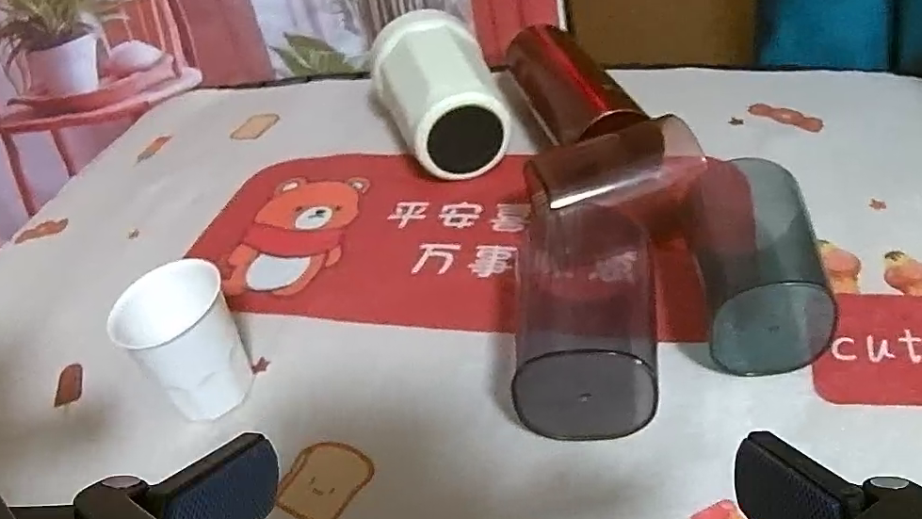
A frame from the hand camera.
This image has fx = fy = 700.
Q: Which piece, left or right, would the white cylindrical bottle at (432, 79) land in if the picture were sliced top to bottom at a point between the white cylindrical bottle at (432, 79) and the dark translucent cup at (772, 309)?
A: left
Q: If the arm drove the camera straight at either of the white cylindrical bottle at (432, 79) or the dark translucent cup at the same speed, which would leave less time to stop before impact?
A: the dark translucent cup
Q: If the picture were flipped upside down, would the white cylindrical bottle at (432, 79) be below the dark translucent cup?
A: yes
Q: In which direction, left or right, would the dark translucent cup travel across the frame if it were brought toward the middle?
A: left
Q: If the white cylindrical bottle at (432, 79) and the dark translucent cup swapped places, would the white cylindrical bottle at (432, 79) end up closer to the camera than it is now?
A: yes
